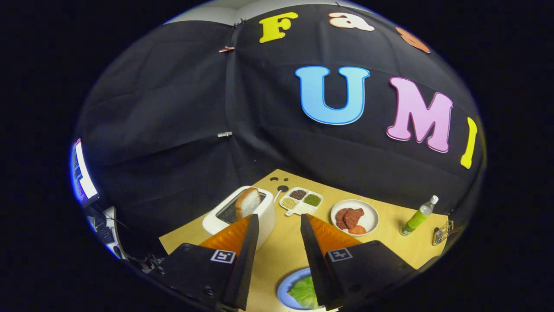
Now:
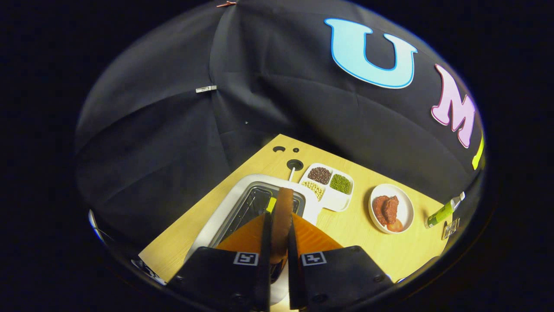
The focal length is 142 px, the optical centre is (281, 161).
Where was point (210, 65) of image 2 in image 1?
[226, 114]
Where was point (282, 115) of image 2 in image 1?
[279, 155]
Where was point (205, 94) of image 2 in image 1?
[224, 138]
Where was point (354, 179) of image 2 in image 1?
[324, 196]
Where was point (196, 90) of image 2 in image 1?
[218, 135]
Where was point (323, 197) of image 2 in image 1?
[295, 207]
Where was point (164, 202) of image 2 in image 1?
[187, 215]
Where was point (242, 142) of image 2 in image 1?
[252, 175]
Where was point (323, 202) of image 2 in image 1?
[294, 210]
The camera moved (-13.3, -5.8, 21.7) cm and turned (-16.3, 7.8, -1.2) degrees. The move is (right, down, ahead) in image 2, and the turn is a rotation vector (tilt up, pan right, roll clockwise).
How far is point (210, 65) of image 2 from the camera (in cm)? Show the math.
Match in image 1: (226, 114)
Lens distortion: too large to triangulate
Depth by eye ≈ 44.2 cm
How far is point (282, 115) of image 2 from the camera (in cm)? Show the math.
Match in image 1: (279, 155)
Lens distortion: too large to triangulate
Depth by eye ≈ 58.2 cm
